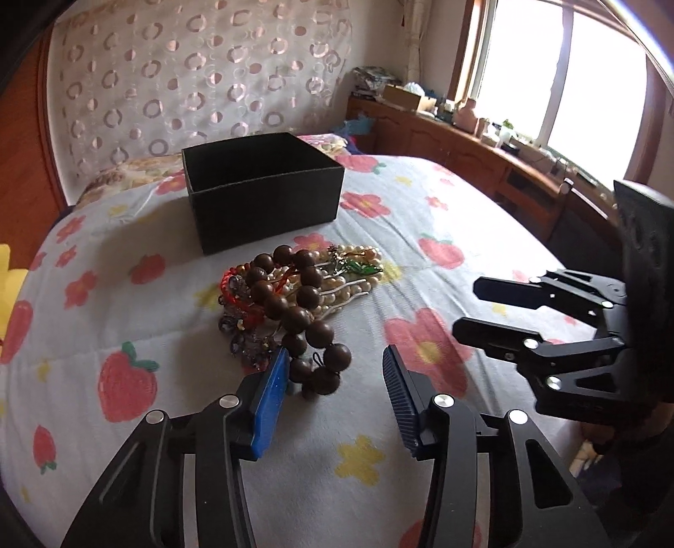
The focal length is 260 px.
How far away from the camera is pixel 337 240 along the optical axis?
223 millimetres

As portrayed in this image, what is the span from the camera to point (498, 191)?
108.4cm

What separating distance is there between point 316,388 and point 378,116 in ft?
6.699

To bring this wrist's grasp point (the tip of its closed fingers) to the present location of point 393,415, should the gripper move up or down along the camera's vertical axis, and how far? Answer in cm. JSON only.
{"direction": "down", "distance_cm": 3.5}

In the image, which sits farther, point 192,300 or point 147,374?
point 192,300

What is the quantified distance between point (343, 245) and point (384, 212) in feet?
0.300

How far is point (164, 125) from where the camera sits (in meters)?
1.289

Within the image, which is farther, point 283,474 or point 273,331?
point 273,331

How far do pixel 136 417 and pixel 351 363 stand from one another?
132 millimetres

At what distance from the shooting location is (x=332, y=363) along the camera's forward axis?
0.118 metres

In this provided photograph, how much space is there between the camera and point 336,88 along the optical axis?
5.577ft

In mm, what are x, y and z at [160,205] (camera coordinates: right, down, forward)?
(-201, -93, 236)

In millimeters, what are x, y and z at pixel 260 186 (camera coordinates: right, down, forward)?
(-56, -73, 174)

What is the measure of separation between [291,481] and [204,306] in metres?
0.120

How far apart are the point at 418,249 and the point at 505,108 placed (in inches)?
75.59

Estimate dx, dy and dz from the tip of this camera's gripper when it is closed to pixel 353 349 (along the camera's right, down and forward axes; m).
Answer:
(0.011, 0.003, 0.022)

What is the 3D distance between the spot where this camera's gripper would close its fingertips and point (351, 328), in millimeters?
35

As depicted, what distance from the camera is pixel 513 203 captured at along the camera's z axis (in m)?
1.039

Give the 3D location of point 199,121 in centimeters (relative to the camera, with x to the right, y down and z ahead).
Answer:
(-100.7, -121.8, 142.2)

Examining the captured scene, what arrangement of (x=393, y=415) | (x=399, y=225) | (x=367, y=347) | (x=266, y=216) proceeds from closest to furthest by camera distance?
(x=393, y=415)
(x=367, y=347)
(x=266, y=216)
(x=399, y=225)

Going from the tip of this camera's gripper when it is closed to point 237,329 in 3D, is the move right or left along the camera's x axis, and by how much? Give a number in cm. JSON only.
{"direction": "left", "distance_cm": 5.5}

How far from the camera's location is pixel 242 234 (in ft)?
0.643

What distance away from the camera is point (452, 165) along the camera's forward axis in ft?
4.198

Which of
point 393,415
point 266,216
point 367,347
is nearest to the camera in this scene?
point 393,415

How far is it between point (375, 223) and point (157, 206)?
245 millimetres

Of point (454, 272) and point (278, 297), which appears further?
point (454, 272)

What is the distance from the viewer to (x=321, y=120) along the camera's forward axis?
73.11 inches
